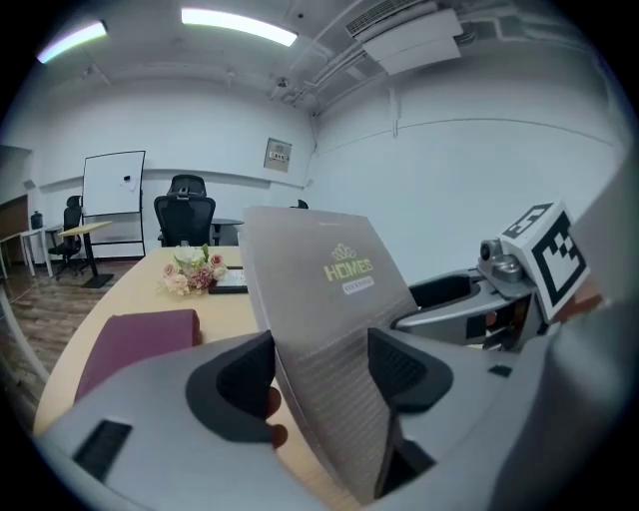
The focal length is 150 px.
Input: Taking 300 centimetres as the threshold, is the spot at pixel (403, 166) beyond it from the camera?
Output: No.
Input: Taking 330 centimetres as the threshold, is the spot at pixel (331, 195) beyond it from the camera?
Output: No.
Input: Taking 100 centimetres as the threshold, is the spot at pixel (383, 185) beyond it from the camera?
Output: Yes.
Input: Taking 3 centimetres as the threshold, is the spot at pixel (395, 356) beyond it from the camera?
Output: Yes.
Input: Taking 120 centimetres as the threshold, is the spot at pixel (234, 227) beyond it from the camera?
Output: Yes.
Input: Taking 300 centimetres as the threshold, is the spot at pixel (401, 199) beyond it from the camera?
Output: No.
